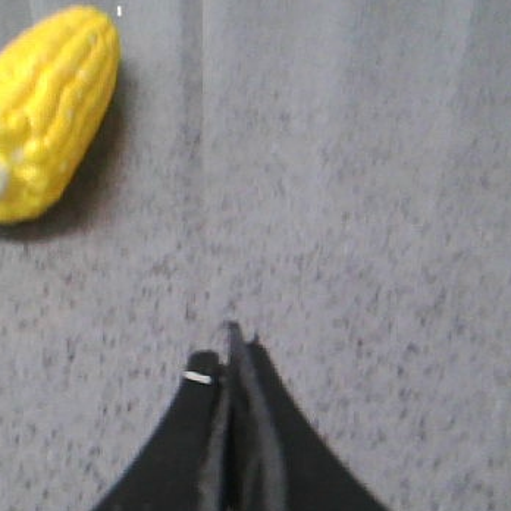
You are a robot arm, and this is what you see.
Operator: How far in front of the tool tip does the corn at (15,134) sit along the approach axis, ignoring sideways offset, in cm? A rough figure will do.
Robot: 14 centimeters.
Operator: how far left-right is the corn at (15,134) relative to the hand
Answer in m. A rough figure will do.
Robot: Left by 0.07 meters.
